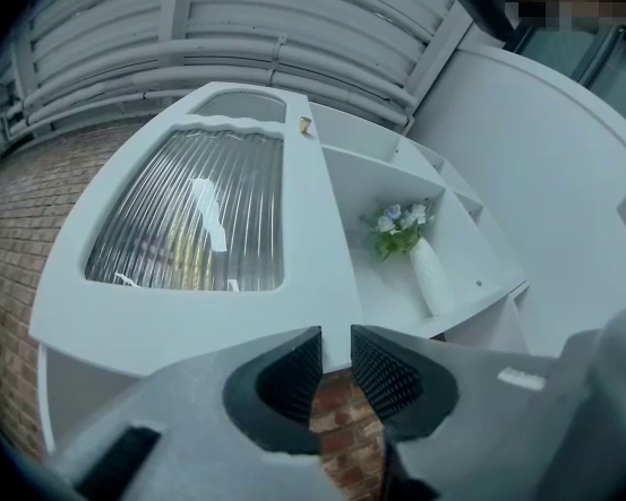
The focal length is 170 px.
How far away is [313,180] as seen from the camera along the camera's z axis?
0.557 feet

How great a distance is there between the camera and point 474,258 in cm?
31.6

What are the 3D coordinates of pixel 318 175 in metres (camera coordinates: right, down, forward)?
(0.005, -0.081, 0.175)

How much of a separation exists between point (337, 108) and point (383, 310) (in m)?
1.218

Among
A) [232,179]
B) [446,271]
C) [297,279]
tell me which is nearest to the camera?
[297,279]

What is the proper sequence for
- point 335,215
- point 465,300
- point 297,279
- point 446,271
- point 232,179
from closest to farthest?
1. point 297,279
2. point 335,215
3. point 232,179
4. point 465,300
5. point 446,271

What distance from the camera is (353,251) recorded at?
48.5 cm

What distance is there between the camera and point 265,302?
0.121 meters

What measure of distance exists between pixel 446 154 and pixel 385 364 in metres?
1.392

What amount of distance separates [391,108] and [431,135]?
389mm

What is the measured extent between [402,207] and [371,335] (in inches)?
17.51

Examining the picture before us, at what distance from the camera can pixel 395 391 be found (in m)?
0.063

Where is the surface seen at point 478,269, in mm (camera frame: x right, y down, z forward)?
(398, 51, 305)

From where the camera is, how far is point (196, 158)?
0.573 feet

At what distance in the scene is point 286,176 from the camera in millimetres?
166

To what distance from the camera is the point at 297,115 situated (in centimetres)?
24.8

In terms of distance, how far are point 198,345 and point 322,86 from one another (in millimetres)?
1239

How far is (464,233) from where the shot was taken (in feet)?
1.125

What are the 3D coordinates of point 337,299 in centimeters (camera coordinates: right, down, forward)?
(1.8, 3.7, 12.5)

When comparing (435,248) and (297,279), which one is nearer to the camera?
(297,279)

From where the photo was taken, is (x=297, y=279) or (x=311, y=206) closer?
(x=297, y=279)

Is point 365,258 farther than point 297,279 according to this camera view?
Yes

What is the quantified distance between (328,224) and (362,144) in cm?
58.5
